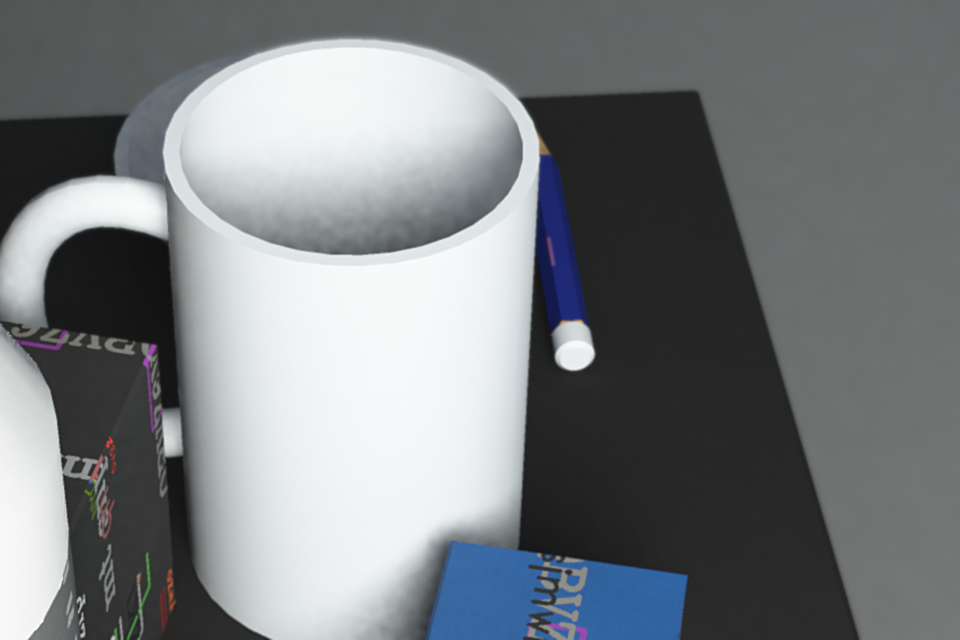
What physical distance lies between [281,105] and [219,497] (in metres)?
0.077

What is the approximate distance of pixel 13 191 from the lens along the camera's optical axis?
62.8 cm

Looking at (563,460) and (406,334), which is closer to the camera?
(406,334)

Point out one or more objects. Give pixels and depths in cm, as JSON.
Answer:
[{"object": "mug", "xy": [326, 355], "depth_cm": 46.7}]

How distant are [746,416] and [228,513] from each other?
0.424ft

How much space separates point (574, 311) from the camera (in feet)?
1.927

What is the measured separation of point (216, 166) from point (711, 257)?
0.156 meters

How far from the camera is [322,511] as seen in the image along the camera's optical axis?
493mm

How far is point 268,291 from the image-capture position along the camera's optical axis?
1.510 ft

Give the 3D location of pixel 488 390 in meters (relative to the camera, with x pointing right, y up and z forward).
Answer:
(0.002, -0.013, 0.489)

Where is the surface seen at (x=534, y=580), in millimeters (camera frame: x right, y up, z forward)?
(10, -48, 483)

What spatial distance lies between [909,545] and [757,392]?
3.880 ft

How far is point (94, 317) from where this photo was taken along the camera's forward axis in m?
0.594

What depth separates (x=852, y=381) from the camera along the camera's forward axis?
1856 mm

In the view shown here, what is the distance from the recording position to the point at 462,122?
505mm

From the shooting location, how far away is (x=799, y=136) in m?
2.076

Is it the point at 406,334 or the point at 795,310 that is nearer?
the point at 406,334

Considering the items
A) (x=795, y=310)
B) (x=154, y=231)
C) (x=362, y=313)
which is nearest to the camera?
(x=362, y=313)
